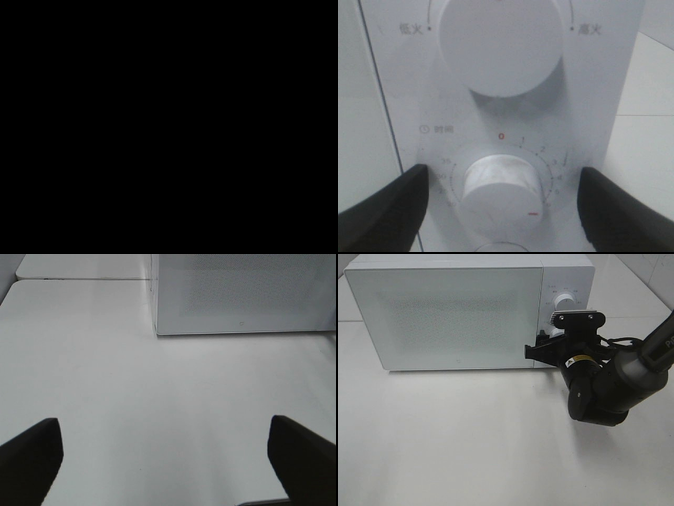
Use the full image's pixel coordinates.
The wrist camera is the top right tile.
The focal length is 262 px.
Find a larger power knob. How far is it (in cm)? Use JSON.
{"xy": [500, 44], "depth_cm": 7.7}
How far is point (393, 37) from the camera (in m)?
0.09
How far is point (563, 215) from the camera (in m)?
0.14
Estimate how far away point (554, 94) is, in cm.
10.2
